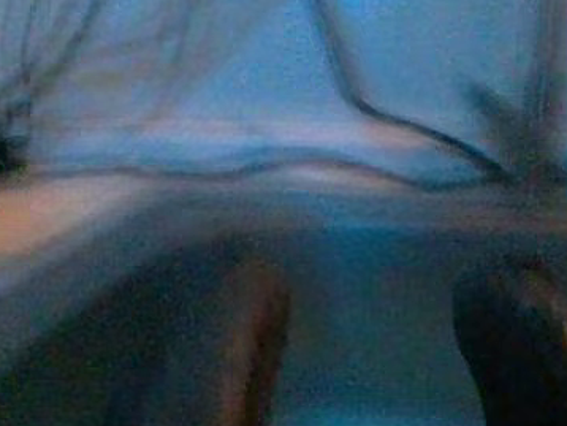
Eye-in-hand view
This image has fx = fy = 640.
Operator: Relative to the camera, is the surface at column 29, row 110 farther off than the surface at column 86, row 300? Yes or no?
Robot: yes
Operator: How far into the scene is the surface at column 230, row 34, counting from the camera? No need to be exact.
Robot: 20 in
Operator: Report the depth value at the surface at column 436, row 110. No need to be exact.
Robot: 19 in
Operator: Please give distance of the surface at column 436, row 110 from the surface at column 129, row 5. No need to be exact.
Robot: 10 in
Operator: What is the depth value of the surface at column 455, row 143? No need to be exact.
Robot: 19 in
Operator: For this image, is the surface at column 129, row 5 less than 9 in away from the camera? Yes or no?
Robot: no
